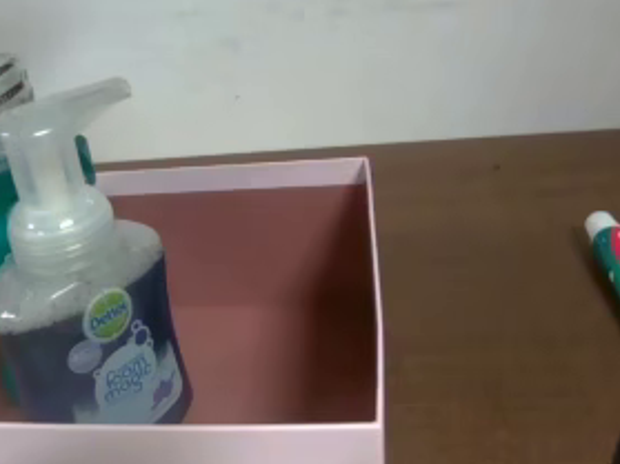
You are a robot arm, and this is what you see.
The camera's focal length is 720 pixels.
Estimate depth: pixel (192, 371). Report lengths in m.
Approx. 0.385 m
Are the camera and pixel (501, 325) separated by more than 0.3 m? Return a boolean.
True
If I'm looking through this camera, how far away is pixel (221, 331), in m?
Approx. 0.412 m
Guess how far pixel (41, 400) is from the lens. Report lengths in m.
Approx. 0.300 m
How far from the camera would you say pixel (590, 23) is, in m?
Approx. 0.576 m
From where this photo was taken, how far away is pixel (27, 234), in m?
Approx. 0.283 m
